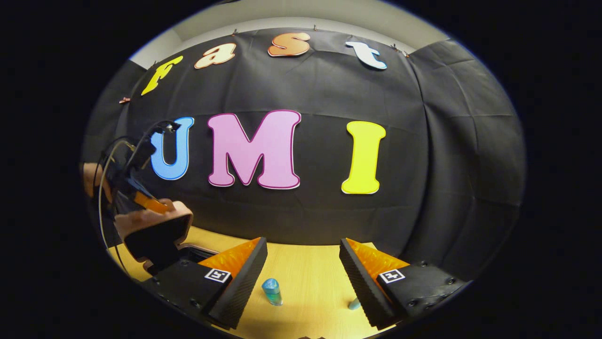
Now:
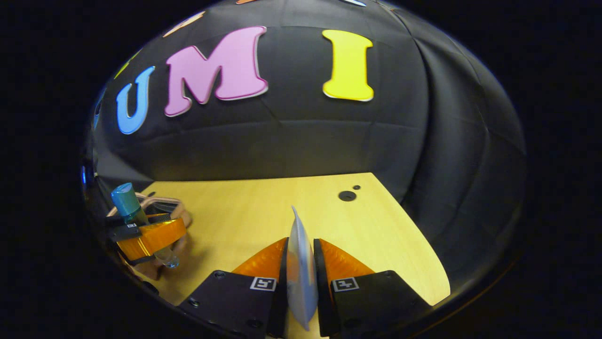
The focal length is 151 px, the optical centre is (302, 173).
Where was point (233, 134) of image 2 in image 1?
[267, 211]
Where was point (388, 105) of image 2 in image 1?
[390, 192]
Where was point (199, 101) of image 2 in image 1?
[242, 182]
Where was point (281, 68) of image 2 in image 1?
[311, 167]
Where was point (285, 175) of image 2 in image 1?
[303, 244]
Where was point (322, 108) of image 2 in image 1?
[339, 201]
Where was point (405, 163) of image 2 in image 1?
[401, 233]
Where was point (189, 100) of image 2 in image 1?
[233, 177]
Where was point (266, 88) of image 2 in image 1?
[298, 184]
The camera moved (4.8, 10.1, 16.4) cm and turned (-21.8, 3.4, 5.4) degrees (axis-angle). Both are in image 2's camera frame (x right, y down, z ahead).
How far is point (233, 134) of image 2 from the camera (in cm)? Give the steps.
Same point in image 1: (267, 211)
Lens distortion: too large to triangulate
Estimated depth ≈ 41.8 cm
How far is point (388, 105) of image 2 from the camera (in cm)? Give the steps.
Same point in image 1: (390, 192)
Lens distortion: too large to triangulate
Estimated depth ≈ 39.5 cm
